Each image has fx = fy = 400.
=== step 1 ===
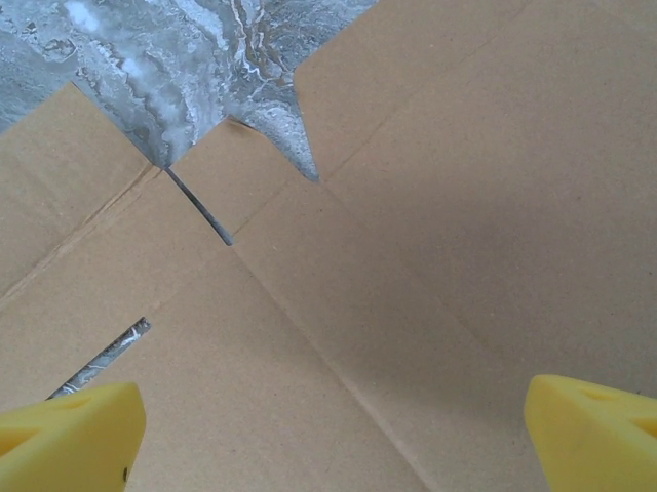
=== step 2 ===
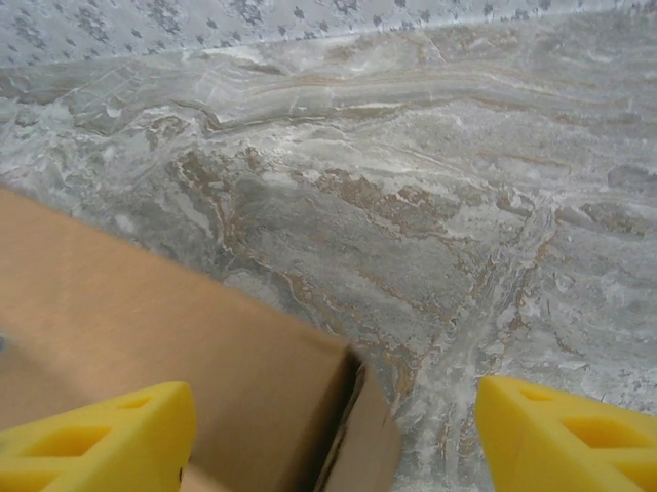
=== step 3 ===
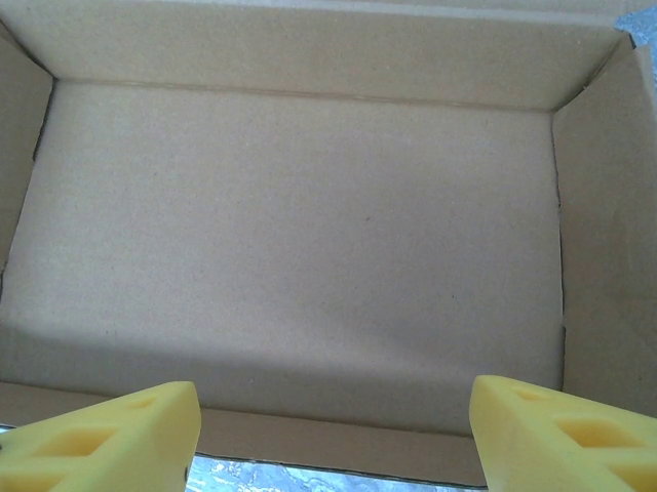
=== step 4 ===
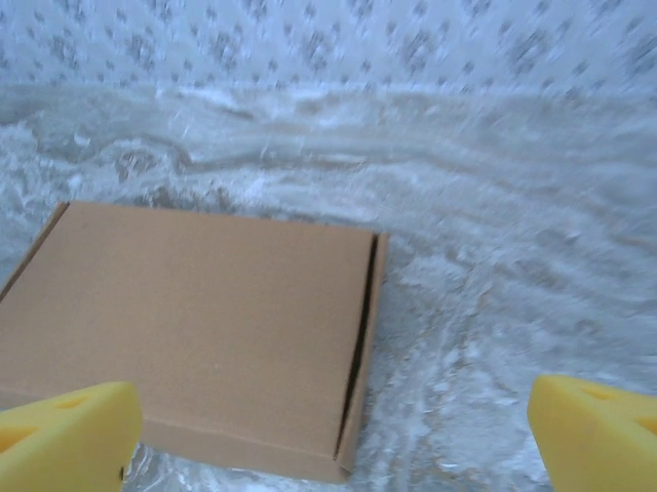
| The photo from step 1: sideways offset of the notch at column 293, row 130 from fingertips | Left: 1.9 cm |
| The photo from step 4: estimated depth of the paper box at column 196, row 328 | 26.6 cm |
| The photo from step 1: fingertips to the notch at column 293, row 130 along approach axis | 13.6 cm |
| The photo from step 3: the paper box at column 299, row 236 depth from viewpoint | 19.6 cm |
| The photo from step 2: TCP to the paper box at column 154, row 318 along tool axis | 3.3 cm |
